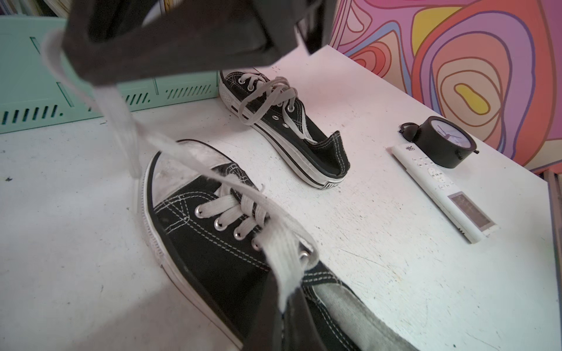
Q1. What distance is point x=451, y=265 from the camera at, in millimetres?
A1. Approximately 212 mm.

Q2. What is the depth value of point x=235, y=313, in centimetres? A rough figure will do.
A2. Approximately 12 cm.

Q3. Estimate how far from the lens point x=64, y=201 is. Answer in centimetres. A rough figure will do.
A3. Approximately 16 cm.

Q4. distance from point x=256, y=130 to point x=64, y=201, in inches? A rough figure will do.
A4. Approximately 8 in.

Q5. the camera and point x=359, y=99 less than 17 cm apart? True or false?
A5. False.

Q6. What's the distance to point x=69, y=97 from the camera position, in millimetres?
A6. Approximately 194 mm.

